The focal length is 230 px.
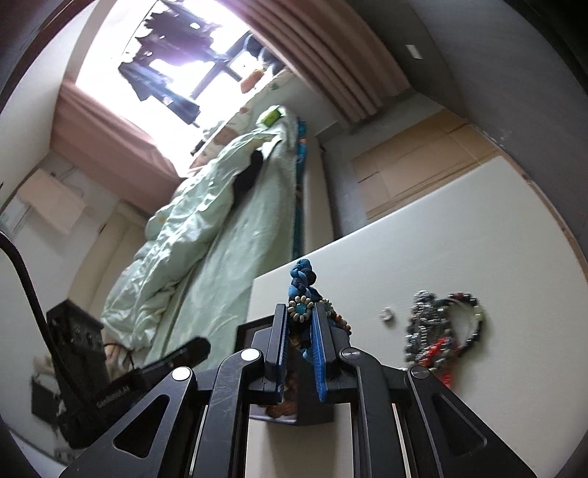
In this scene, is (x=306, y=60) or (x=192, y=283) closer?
(x=192, y=283)

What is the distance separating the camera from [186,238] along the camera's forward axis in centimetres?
69.1

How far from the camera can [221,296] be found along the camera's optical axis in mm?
462

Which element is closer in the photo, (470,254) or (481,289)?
(481,289)

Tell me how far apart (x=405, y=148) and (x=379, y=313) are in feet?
3.382

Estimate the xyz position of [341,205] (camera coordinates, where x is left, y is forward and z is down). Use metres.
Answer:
(-0.215, 1.068, -0.233)

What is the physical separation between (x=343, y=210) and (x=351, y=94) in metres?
0.796

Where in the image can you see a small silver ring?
(385,313)

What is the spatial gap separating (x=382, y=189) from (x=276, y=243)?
2.085 ft

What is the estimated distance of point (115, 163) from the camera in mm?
1448

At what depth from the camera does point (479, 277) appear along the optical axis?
5.97 inches

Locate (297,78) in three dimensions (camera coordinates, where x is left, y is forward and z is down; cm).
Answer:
(0.2, 116.9, -114.8)

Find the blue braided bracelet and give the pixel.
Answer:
[302,285]

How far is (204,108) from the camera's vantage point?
2.058 meters

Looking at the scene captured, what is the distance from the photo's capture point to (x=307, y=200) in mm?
789

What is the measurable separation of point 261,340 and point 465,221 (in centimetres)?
21.8

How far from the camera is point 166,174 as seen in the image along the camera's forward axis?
159.7 cm

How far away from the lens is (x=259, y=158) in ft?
2.459

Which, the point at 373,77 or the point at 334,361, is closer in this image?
the point at 334,361
